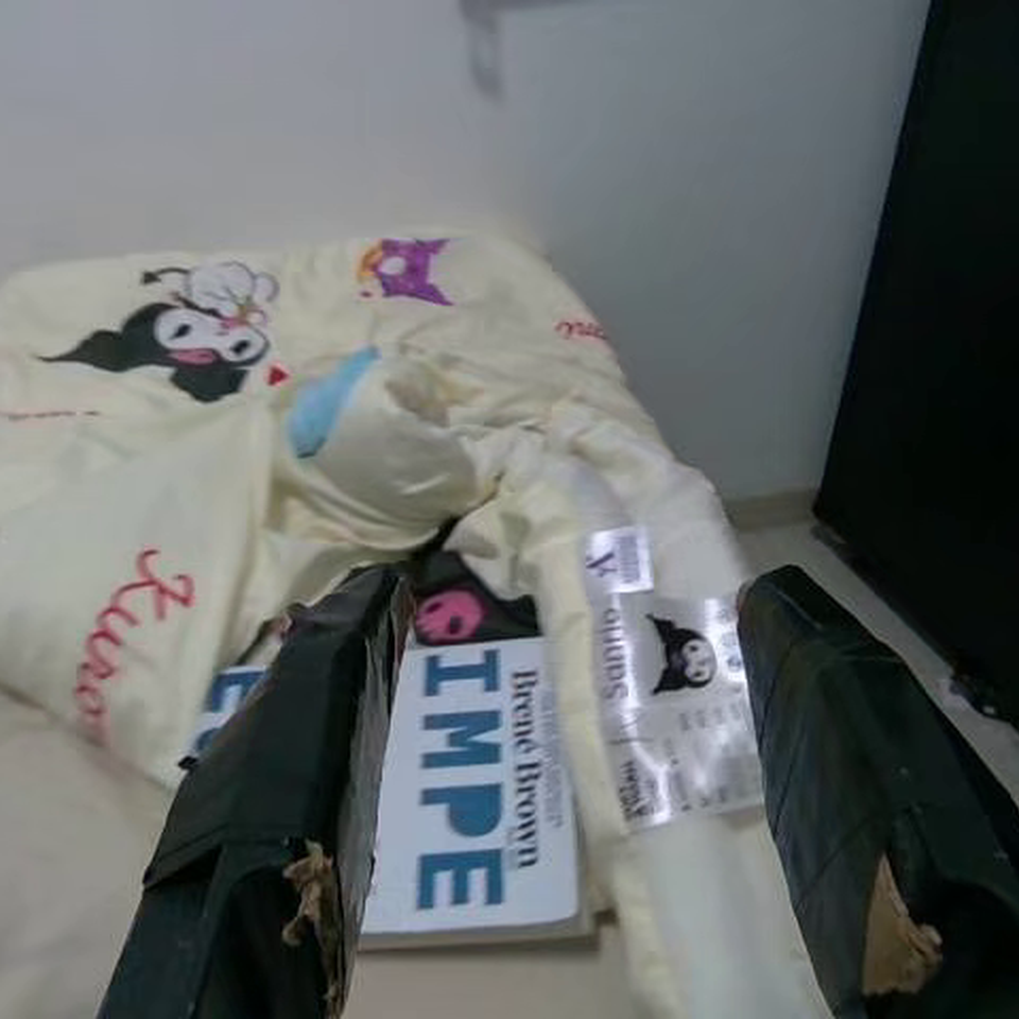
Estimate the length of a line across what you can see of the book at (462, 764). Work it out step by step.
Actual size: about 14.2 cm
Opposite edges: (453, 646), (477, 942)
Size in pixels = sqrt((477 - 453)^2 + (942 - 646)^2) = 297 px
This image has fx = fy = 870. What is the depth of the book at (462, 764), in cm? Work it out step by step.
Distance from the camera = focal length * actual size / size in pixels = 870 * 14.2 / 297 = 41.6 cm
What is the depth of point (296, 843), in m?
0.064
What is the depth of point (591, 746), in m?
0.371
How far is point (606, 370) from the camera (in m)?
0.791
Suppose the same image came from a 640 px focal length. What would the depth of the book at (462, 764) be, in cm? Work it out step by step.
Distance from the camera = focal length * actual size / size in pixels = 640 * 14.2 / 297 = 30.6 cm
